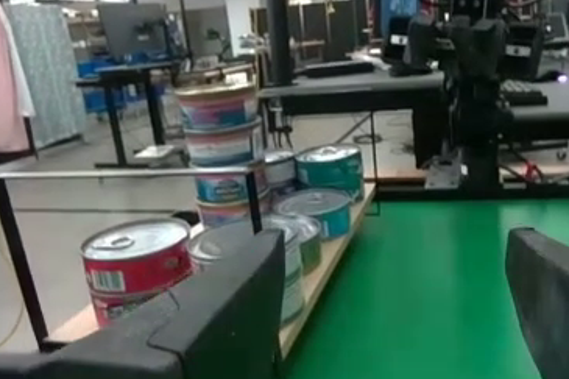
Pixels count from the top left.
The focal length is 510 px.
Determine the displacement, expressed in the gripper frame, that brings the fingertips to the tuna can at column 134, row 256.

You'd move 174 mm to the left, 141 mm down and 233 mm forward.

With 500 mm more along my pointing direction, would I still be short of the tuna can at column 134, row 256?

no

